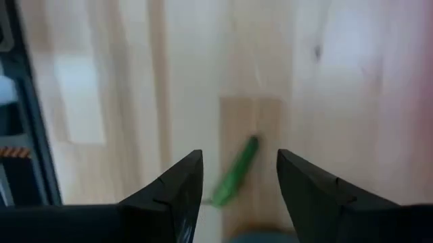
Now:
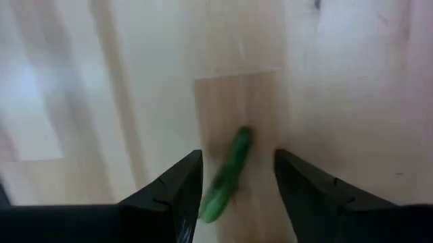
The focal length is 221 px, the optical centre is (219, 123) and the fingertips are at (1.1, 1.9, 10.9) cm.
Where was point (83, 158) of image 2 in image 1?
[122, 147]
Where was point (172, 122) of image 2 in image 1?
[198, 126]
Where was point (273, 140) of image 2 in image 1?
[275, 147]
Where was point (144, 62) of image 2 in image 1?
[183, 78]
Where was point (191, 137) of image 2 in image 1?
[211, 139]
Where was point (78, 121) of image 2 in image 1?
[124, 116]
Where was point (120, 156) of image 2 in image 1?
[152, 149]
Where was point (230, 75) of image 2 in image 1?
[247, 96]
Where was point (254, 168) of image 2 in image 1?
[258, 167]
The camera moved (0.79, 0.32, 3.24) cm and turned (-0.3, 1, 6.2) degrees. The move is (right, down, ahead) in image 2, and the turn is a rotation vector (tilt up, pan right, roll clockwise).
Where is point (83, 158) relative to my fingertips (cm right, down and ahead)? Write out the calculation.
Same point in image 1: (122, 147)
Lens distortion: small
With the camera's turn undone = (122, 147) rotated by (0.3, -1, -6.2) degrees = (121, 157)
Disparity in x = 121 − 83 = 38 px
Pixels from centre = 121 − 219 = -98 px
Depth = (focal length × move right − pixels from centre × move ahead) / disparity = (221 × 0.79 − (-98) × 3.24) / 38 = (174.59 − (-317.52)) / 38 = 492.11 / 38 = 13.0 cm
Right of the camera = (x − centre x) × depth / focal length = (83 − 219) × 13.0 / 221 = -8.0 cm
Down from the camera = (y − centre y) × depth / focal length = (158 − 123) × 13.0 / 221 = 2.1 cm
Offset = (right, down, depth) − fingertips = (-8.0, 2.1, 13.0) − (1.1, 1.9, 10.9) = (-9.1, 0.2, 2.1) cm
Would the fingertips close on that exact spot? no
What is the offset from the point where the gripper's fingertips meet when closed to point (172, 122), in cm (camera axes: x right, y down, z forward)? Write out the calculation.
Same point in image 1: (198, 126)
Lens distortion: small
With the camera's turn undone = (198, 126) rotated by (0.3, -1, -6.2) degrees = (194, 127)
Disparity in x = 194 − 172 = 22 px
Pixels from centre = 194 − 219 = -25 px
Depth = (focal length × move right − pixels from centre × move ahead) / disparity = (221 × 0.79 − (-25) × 3.24) / 22 = (174.59 − (-81)) / 22 = 255.59 / 22 = 11.6 cm
Right of the camera = (x − centre x) × depth / focal length = (172 − 219) × 11.6 / 221 = -2.5 cm
Down from the camera = (y − centre y) × depth / focal length = (122 − 123) × 11.6 / 221 = -0.1 cm
Offset = (right, down, depth) − fingertips = (-2.5, -0.1, 11.6) − (1.1, 1.9, 10.9) = (-3.6, -2.0, 0.7) cm
Would the fingertips close on that exact spot? maybe
